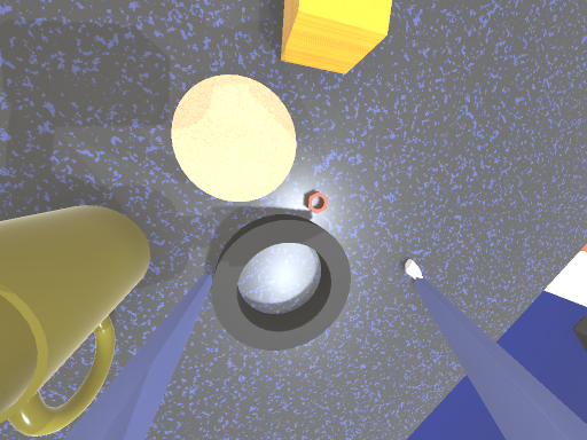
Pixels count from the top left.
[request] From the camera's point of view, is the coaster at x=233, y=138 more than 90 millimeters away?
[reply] yes
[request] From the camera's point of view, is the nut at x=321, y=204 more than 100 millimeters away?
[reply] yes
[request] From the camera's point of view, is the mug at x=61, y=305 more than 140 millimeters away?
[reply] no
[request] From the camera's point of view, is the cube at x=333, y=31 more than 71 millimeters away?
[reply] yes
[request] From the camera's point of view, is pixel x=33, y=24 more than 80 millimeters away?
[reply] yes
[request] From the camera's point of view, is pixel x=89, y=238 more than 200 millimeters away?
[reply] no
